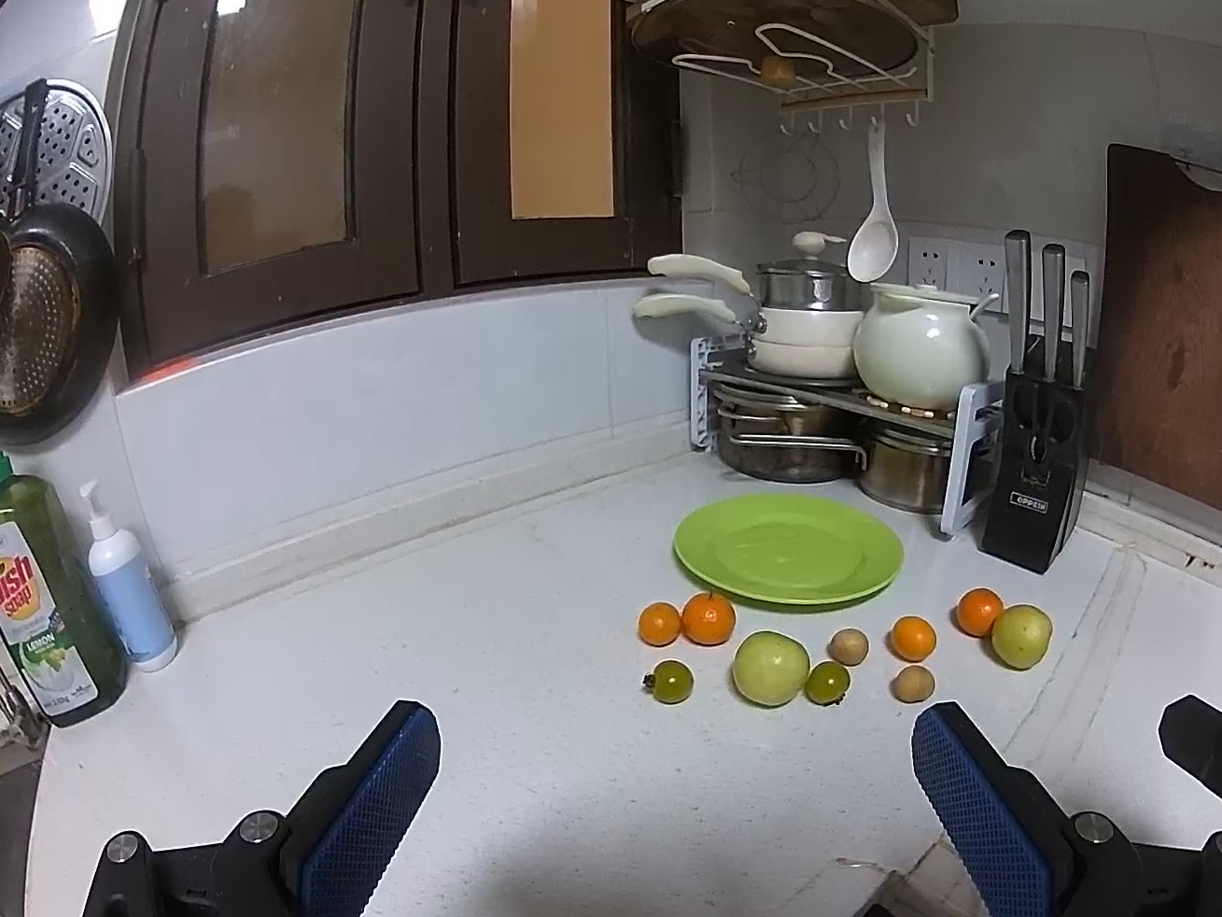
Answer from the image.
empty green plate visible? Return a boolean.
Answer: True
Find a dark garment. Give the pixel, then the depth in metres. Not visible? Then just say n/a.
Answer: n/a
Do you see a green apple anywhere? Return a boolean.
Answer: True
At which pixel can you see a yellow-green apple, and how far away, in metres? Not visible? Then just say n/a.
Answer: (1020, 635), 0.369 meters
